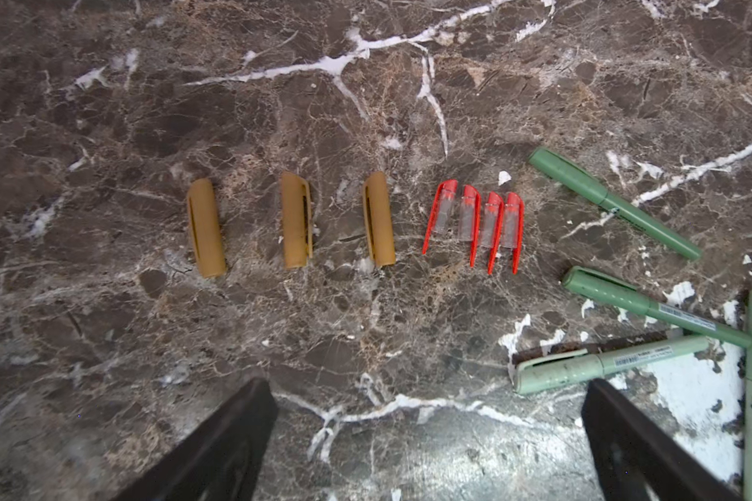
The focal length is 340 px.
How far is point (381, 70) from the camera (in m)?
0.244
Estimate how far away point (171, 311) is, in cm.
21.3
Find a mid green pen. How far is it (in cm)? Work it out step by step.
Pixel: (545, 161)
Edges: (532, 153), (700, 251)
Size in pixels = sqrt((700 - 532)^2 + (251 - 153)^2) = 194 px
True size: about 13.6 cm
Distance from the camera = focal length * true size / size in pixels = 340 * 13.6 / 194 = 23.8 cm
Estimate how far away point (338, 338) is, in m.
0.219
